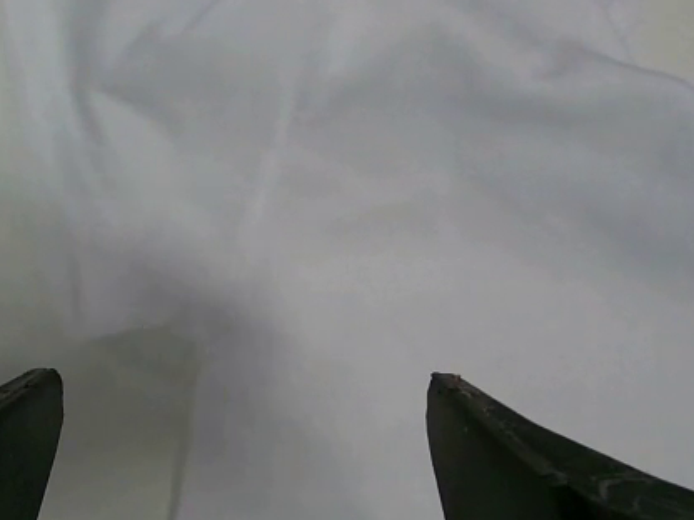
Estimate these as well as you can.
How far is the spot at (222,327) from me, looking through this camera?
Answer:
9.9 in
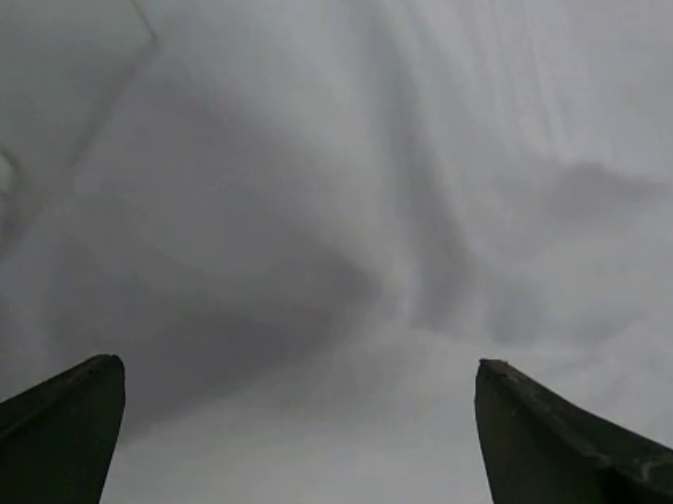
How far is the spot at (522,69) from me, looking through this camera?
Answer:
7.3 in
